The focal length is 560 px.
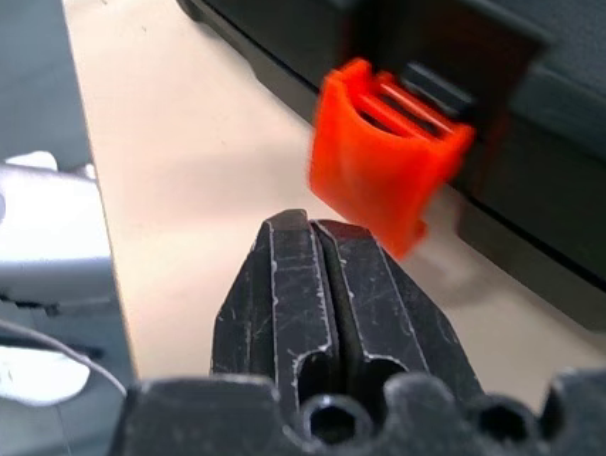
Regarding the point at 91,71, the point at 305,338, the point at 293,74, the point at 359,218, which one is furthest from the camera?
the point at 91,71

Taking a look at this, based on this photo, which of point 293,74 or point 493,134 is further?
point 293,74

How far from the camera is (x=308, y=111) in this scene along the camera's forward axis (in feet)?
0.514

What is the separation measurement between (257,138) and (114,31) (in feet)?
0.239

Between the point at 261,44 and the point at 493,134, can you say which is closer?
the point at 493,134

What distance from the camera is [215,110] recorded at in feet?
0.563

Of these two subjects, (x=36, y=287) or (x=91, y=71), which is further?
(x=36, y=287)

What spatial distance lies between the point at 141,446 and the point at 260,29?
114mm

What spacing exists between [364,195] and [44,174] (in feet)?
1.040

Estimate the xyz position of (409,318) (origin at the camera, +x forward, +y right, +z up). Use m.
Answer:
(0.069, 0.013, -0.011)

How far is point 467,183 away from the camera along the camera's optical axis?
0.119m

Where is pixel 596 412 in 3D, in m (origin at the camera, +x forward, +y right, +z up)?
(0.050, 0.025, -0.016)

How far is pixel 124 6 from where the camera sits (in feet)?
0.648

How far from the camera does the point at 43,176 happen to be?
1.194 ft

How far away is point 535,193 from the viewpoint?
0.104 metres

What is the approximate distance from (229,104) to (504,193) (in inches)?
3.64

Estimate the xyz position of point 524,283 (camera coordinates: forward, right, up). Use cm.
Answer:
(13.3, 5.1, -1.3)

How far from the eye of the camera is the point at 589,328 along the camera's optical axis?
0.415 feet

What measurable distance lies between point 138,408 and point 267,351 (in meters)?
0.017

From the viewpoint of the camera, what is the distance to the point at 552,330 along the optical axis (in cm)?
13.2

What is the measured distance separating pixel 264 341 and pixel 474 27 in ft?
0.224

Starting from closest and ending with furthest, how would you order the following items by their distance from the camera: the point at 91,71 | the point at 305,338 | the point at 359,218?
1. the point at 305,338
2. the point at 359,218
3. the point at 91,71

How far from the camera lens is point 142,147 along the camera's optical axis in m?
0.168
